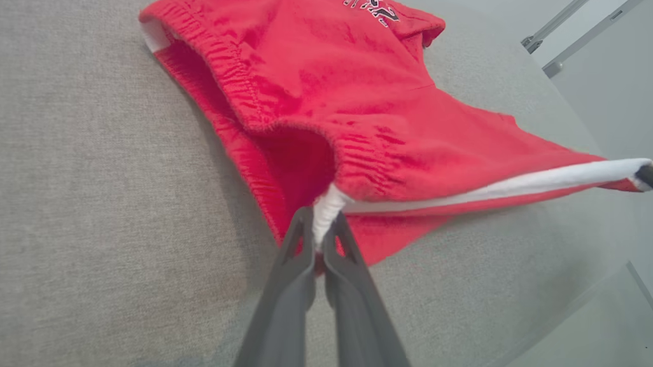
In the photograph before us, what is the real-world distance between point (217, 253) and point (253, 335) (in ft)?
0.36

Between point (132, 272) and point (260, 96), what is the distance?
11.0cm

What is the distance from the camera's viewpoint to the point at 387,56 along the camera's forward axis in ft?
0.95

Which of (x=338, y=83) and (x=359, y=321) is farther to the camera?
(x=338, y=83)

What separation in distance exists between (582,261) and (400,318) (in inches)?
10.02

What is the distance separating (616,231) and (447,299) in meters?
0.34

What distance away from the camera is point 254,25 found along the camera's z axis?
208 millimetres

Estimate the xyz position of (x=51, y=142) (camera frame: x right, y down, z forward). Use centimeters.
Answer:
(-13.1, -2.0, 14.5)

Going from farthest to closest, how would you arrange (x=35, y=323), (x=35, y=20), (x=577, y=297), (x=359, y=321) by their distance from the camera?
(x=577, y=297), (x=35, y=20), (x=35, y=323), (x=359, y=321)

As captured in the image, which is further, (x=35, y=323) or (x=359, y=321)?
(x=35, y=323)

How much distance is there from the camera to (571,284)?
0.29 meters

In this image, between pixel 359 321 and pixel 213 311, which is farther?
pixel 213 311

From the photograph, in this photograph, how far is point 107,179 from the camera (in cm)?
15.0

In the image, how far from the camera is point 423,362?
19.0cm

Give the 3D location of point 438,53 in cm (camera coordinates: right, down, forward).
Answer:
(13.7, -15.9, 38.4)

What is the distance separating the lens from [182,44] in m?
0.20

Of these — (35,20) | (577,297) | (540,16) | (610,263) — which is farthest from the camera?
(540,16)

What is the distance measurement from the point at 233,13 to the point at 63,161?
0.13m

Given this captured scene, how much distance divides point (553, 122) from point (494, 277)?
338 millimetres

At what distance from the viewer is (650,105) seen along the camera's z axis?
88.1 centimetres

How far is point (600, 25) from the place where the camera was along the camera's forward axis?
3.218ft

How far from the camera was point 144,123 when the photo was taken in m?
0.17

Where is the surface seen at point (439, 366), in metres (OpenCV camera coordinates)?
(0.072, 0.117, 0.193)
